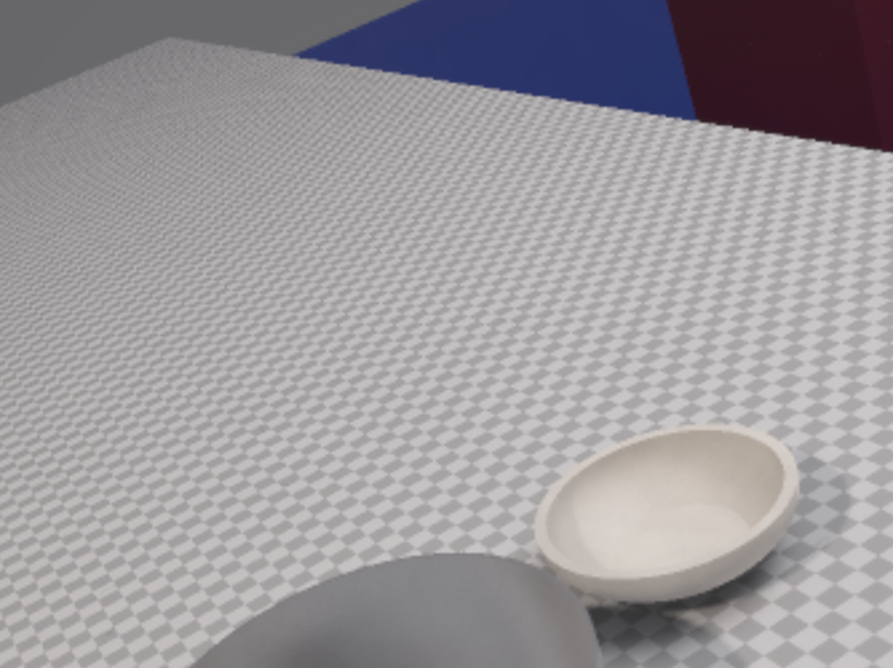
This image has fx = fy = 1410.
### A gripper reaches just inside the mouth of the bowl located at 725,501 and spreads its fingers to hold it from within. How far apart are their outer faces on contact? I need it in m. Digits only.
0.08

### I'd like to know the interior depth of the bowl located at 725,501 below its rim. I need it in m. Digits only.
0.02

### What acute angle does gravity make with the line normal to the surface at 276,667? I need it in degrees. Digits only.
78

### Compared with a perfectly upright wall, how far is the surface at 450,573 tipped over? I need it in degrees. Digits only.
4

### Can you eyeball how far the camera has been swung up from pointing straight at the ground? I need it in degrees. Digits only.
68

